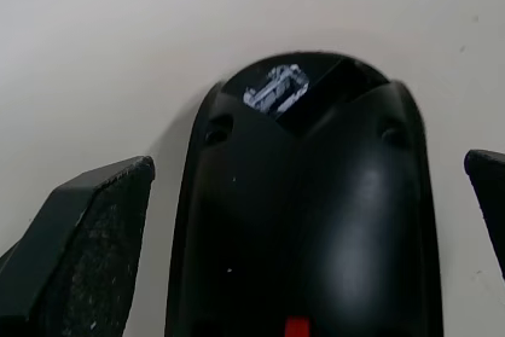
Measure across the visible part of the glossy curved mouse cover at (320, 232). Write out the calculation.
Actual size ≈ 5.4 cm
Edge pixels: (175, 232), (434, 232)
Apparent size = 434 − 175 = 259 px
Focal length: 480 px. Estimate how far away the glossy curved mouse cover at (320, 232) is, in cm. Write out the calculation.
Depth = focal length × actual size ÷ apparent size = 480 × 5.4 ÷ 259 = 10.0 cm
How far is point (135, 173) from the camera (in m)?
0.088
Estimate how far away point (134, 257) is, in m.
0.088
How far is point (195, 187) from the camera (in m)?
0.103
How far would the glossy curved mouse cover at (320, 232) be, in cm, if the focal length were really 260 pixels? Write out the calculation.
Depth = focal length × actual size ÷ apparent size = 260 × 5.4 ÷ 259 = 5.4 cm
